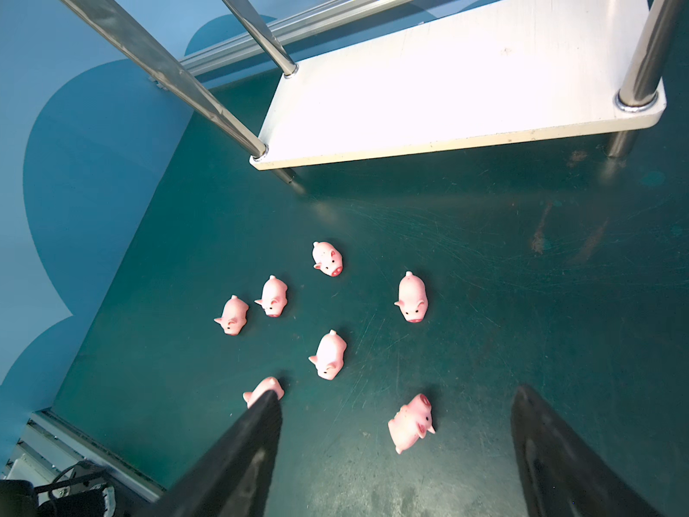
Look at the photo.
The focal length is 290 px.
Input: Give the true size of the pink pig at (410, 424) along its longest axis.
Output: 4 cm
